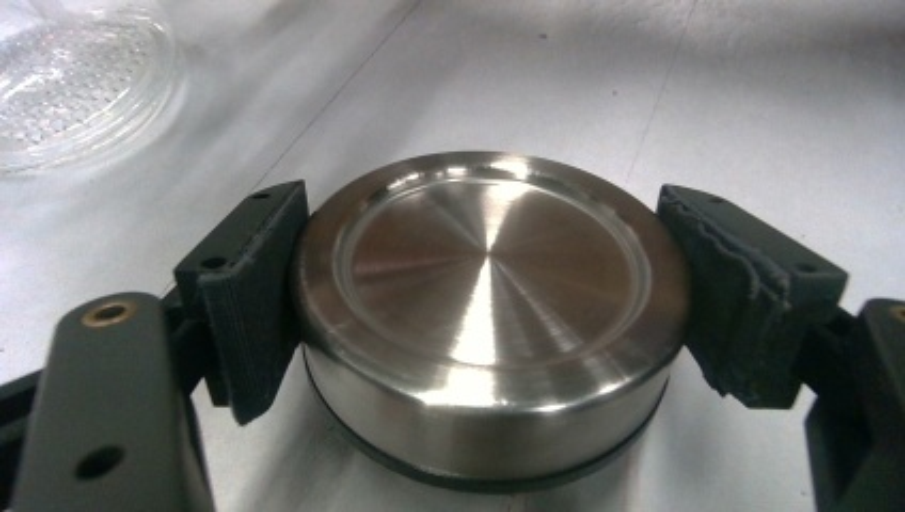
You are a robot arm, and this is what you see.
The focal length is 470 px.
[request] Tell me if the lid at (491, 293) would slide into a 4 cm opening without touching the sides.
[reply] No.
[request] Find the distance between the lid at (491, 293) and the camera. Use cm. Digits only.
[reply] 8
